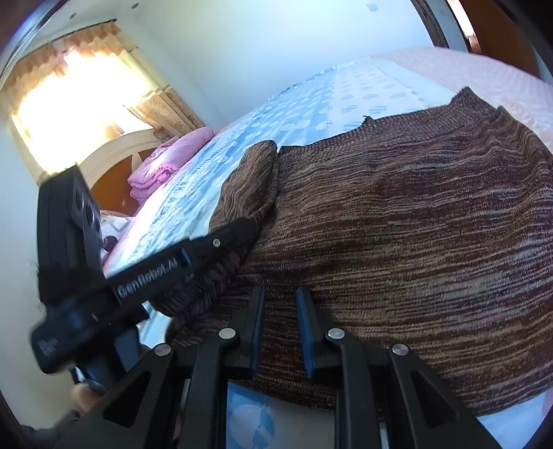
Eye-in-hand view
**Question:** What's the depth of the sweater at (415, 220) in this frame? Answer in cm. Leave out the unit.
**Answer:** 10.5

**Question:** What's the distance from my viewpoint to the wooden headboard at (113, 169)? Answer in cm. Leave out the unit.
**Answer:** 108.4

**Question:** does the point at (209, 87) sit further than 99cm away from the lens
**Answer:** yes

**Question:** Where along the depth axis is the point at (278, 251), counting from the camera? Answer in cm. Leave out the unit.
**Answer:** 14.1

